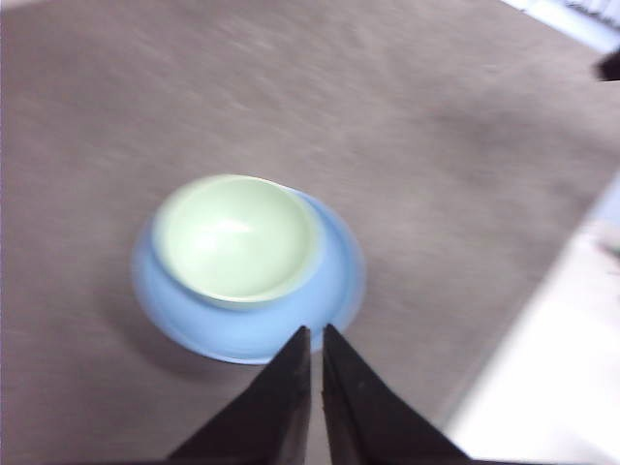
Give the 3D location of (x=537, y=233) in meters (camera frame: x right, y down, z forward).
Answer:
(0.257, 0.001, 0.517)

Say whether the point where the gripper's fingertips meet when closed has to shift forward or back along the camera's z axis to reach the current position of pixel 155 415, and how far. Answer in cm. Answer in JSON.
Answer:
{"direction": "forward", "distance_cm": 21.6}

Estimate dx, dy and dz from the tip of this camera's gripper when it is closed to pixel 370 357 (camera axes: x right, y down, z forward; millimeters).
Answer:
(46, 82, 270)

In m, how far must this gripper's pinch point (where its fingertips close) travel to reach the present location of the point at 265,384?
0.036

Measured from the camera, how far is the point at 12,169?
46.4 cm

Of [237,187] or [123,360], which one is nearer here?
[123,360]

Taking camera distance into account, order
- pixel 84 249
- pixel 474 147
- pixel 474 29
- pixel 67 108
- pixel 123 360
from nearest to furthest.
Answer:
pixel 123 360 < pixel 84 249 < pixel 67 108 < pixel 474 147 < pixel 474 29

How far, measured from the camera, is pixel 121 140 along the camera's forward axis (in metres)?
0.514

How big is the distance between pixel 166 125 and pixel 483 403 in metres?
0.460

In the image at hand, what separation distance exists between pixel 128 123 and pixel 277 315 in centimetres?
31.3

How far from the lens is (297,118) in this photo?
58.4cm

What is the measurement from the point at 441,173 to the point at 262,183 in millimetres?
250

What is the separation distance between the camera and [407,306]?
430mm

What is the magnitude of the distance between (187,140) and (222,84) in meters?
0.124

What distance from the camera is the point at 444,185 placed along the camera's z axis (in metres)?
0.545

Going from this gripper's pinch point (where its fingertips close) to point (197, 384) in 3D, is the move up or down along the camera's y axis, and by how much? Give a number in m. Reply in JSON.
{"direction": "down", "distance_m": 0.093}

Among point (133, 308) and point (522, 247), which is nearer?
point (133, 308)

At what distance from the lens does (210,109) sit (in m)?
0.570

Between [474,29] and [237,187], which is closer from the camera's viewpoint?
[237,187]

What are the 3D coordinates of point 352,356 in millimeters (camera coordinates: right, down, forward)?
(8, 29, 101)

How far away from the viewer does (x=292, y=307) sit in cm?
40.1

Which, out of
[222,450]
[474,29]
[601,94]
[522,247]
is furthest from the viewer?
[474,29]

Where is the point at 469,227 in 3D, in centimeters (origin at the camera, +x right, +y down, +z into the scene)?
(17.5, -0.7, 50.7)

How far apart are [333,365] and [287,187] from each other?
41.8 cm

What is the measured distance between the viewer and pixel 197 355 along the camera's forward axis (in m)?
0.374

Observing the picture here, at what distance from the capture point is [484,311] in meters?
0.439

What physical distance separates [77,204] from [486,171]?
18.97 inches
